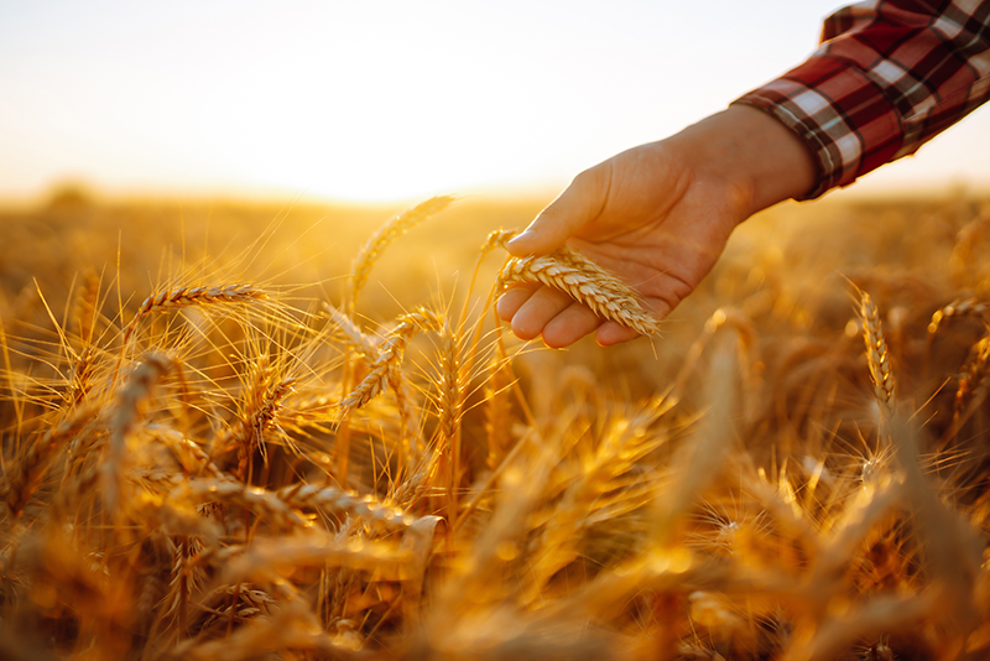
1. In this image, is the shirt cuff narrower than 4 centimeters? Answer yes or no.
No.
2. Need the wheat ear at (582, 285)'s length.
Best guess, 8.5 centimeters.
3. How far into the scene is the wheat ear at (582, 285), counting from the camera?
It's 23.9 centimeters away.
